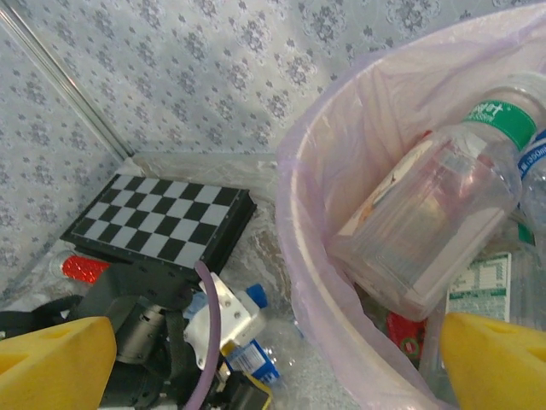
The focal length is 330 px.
### sideways offset the green-labelled bottle located at (495, 112) vs gripper
Measure in m.
My estimate is 0.129 m right.

### sideways offset the blue-labelled bottle located at (254, 360) vs gripper
Measure in m.
My estimate is 0.022 m left.

### How far forward of the tool tip is the green-labelled bottle located at (495, 112), along the tool axis? Measure in m.
That'd be 0.128 m.

